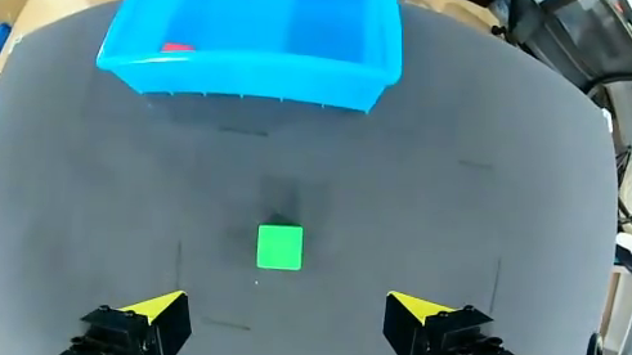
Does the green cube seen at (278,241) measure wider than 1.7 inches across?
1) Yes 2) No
2
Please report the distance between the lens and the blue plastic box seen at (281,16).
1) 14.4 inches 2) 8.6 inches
2
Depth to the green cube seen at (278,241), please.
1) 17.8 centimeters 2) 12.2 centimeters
1
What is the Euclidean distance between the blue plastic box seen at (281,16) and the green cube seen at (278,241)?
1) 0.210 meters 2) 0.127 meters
1
